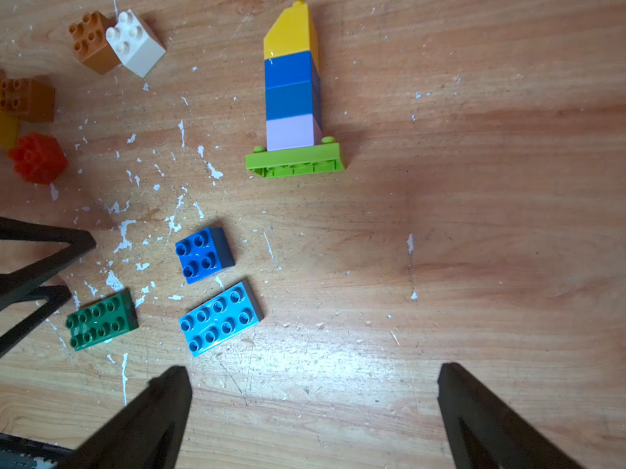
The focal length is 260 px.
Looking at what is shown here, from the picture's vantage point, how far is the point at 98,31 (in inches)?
8.61

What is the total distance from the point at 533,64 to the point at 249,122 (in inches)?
7.87

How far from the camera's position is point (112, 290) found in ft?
0.789

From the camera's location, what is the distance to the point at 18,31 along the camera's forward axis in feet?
0.883

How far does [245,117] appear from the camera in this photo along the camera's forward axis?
0.212 metres

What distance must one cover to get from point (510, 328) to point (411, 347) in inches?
2.48

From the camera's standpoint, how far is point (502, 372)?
172 mm

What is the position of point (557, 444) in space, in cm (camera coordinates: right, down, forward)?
(15.1, 12.1, 16.5)

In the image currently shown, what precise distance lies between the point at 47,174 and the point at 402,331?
13.43 inches

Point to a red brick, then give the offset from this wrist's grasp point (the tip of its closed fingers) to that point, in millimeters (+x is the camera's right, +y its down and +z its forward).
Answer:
(38, 158), offset (-248, -112, 139)

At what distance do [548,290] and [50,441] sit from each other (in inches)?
17.20

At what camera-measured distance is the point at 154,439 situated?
80 mm

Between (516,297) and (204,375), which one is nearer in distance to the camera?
(516,297)

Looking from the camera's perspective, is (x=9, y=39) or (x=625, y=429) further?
(x=9, y=39)

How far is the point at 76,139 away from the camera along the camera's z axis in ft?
0.823

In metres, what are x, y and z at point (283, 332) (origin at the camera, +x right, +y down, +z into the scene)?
(-0.023, 0.070, 0.205)

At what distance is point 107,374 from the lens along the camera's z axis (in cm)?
24.2

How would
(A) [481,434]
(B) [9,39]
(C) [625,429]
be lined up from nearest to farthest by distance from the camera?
(A) [481,434] < (C) [625,429] < (B) [9,39]
